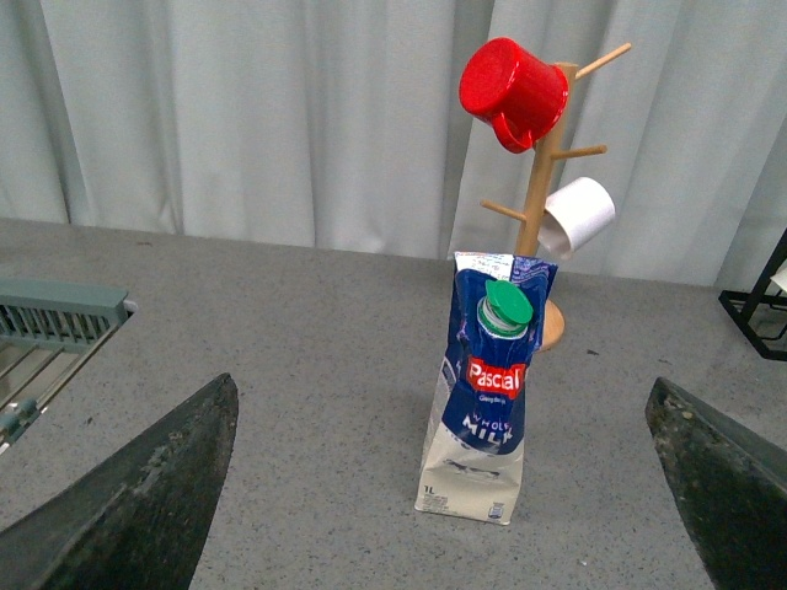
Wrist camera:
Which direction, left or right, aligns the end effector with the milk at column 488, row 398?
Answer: right
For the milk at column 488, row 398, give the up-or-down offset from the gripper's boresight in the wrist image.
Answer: down by 12.3 centimeters
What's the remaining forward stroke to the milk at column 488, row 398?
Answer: approximately 13.9 centimeters
